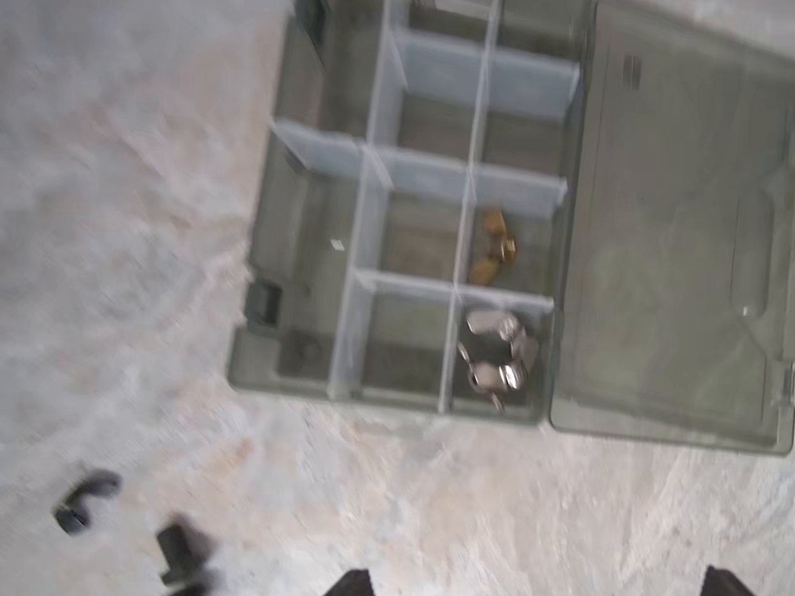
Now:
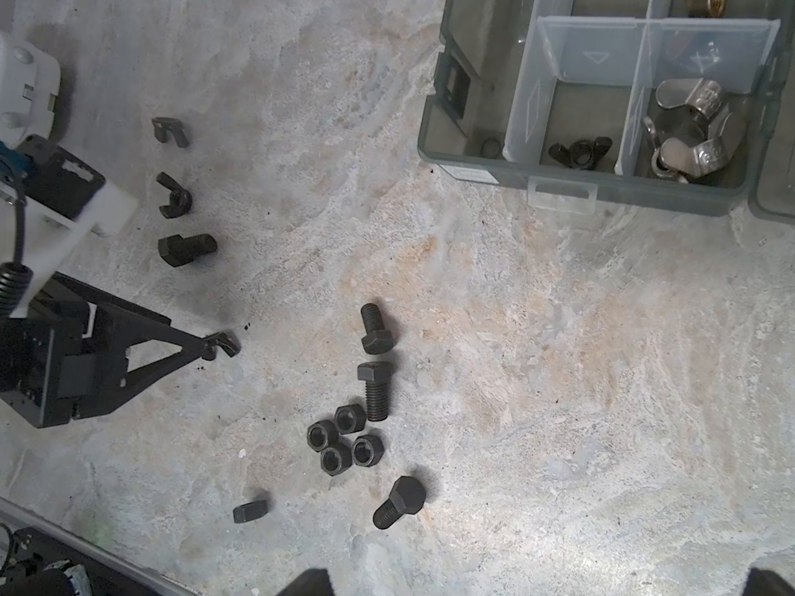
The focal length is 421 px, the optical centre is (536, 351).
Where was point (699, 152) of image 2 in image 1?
[505, 371]
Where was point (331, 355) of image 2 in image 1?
[112, 589]
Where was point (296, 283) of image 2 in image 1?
[50, 507]
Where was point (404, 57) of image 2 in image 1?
[197, 247]
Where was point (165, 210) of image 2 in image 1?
out of view
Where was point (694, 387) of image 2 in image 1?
[519, 557]
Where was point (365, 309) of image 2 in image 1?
[162, 534]
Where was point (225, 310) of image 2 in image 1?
out of view
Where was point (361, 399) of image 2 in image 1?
out of view
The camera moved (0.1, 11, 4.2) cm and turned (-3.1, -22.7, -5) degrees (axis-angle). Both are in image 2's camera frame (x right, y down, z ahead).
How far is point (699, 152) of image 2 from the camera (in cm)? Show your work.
In image 1: (505, 371)
Lens distortion: small, but non-square pixels can throw off triangulation
Estimated depth ≈ 24.6 cm
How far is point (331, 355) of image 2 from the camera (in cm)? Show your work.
In image 1: (112, 589)
Lens distortion: small, but non-square pixels can throw off triangulation
Estimated depth ≈ 34.7 cm
